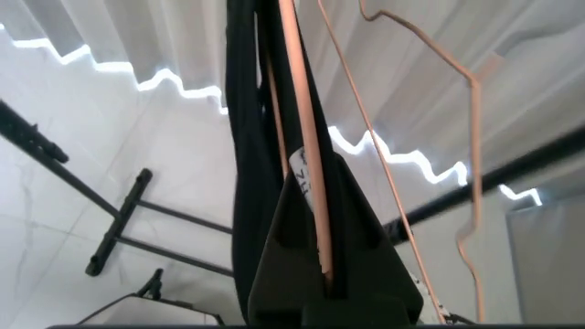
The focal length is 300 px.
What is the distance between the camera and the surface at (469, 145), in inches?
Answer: ~44.7 in
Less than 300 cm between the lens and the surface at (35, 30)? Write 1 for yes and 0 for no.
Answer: 1
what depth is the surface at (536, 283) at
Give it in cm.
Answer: ~117.9 cm
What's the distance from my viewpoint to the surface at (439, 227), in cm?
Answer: ~128.7 cm
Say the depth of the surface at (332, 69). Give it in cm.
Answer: ~99.0 cm
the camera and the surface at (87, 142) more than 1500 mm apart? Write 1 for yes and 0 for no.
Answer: 0
